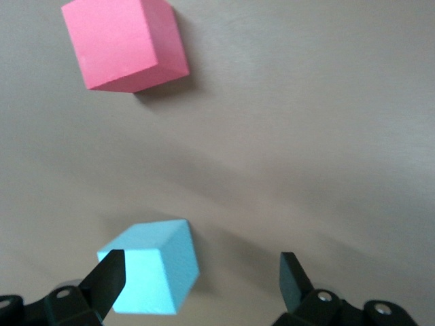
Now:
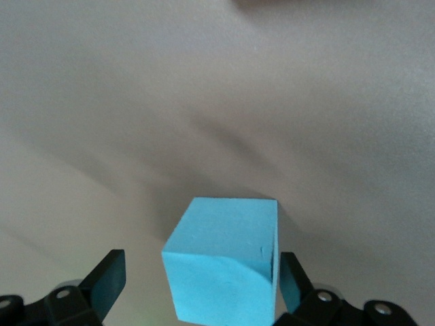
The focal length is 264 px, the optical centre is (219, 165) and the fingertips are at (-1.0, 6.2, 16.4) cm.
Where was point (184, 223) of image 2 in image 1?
[121, 237]
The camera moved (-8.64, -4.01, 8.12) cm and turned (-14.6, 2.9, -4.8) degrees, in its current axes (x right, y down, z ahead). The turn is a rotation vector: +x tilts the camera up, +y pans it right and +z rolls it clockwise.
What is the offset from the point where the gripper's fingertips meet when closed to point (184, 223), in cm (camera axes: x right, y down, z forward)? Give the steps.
In image 1: (121, 237)
Lens distortion: small
With the camera's turn undone = (121, 237) rotated by (14.6, -2.9, 4.8) degrees = (106, 160)
Shift in x = 106 − 184 = -78 px
Pixels from centre = 106 − 219 = -113 px
Depth = (focal length × move right − pixels from centre × move ahead) / shift = (264 × (-8.64) − (-113) × 8.12) / (-78) = (-2280.96 − (-917.56)) / (-78) = -1363.4 / (-78) = 17.5 cm
Right of the camera = (x − centre x) × depth / focal length = (184 − 219) × 17.5 / 264 = -2.3 cm
Down from the camera = (y − centre y) × depth / focal length = (223 − 165) × 17.5 / 264 = 3.8 cm
From the fingertips = (right, down, depth) − fingertips = (-2.3, 3.8, 17.5) − (-1.0, 6.2, 16.4) = (-1.3, -2.4, 1.1) cm
Between the fingers? no
